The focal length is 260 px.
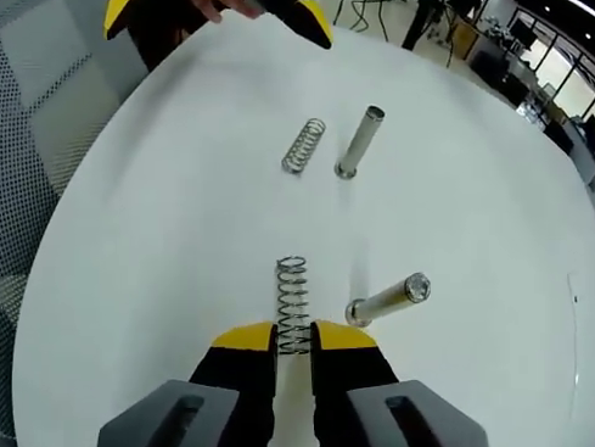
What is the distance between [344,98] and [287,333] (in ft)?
0.74

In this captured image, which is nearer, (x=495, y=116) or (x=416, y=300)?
(x=416, y=300)

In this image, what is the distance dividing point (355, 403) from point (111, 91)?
0.29 meters

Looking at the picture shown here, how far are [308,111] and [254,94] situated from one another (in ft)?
0.17

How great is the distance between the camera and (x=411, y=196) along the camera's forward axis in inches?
7.48

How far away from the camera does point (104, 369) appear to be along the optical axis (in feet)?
0.29

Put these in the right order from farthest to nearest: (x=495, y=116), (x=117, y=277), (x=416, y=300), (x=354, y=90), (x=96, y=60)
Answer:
(x=495, y=116) → (x=354, y=90) → (x=96, y=60) → (x=117, y=277) → (x=416, y=300)

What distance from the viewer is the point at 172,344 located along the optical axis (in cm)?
10.7

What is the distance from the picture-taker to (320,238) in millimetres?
155

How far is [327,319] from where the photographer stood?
13.1 cm

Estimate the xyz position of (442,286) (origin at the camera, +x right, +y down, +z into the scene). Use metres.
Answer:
(0.101, 0.044, 0.155)

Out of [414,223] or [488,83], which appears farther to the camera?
[488,83]

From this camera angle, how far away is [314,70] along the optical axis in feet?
0.86

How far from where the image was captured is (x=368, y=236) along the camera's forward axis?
162 millimetres

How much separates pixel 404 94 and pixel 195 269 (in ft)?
1.03

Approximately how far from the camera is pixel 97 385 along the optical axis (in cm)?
8.3

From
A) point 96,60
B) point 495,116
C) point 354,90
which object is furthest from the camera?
point 495,116

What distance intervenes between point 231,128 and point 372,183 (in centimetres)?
11.6

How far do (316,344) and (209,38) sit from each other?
0.37 m

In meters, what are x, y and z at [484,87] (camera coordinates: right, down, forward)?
(2.912, -2.031, 2.752)

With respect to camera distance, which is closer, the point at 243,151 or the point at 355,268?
the point at 355,268

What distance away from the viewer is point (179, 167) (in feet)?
0.52

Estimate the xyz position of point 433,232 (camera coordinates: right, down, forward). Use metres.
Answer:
(0.104, 0.007, 0.177)
